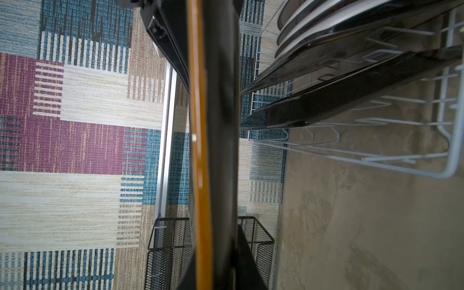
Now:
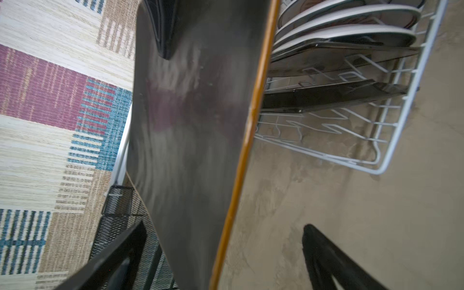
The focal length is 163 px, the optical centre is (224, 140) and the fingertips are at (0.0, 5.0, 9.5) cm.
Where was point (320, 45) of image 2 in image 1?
[314, 43]
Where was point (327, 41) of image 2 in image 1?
[328, 33]
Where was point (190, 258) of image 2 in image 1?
out of view
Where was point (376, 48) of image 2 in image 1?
[402, 16]
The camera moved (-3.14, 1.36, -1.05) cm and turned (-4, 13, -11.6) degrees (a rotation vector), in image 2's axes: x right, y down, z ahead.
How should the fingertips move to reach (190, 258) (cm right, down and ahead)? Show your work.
Match in image 1: out of view, so can't triangulate
Depth ≈ 9.6 cm
Right of the camera ≈ -2.0 cm
Down from the camera ≈ 6.5 cm
From the fingertips = (right, down, depth) − fingertips = (-2.0, 6.5, 9.6) − (0.0, 5.0, 9.5) = (-2.0, 1.5, 0.1) cm
If I closed now, would that point be between the fingertips? maybe
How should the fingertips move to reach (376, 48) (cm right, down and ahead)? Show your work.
Match in image 1: (402, 16)
Lens distortion: small, but non-square pixels can throw off triangulation
Depth ≈ 18.1 cm
Right of the camera ≈ 17.1 cm
Down from the camera ≈ -9.7 cm
From the fingertips = (right, down, depth) − fingertips = (17.1, -9.7, 18.1) − (0.0, 5.0, 9.5) = (17.1, -14.7, 8.6) cm
If I closed now, would that point be between the fingertips? no
